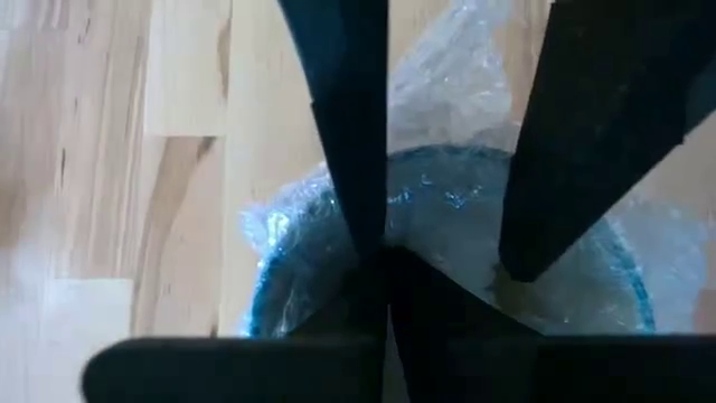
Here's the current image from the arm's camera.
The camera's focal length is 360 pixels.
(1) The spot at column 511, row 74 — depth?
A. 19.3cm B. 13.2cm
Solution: A
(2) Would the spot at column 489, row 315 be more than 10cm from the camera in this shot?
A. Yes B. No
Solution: B
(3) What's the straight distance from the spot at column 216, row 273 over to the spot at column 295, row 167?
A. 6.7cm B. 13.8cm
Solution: A
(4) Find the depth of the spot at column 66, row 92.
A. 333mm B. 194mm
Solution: B
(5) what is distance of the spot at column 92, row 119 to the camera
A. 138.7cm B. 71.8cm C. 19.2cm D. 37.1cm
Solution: C
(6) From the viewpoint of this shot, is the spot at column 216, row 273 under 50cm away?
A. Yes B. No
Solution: A
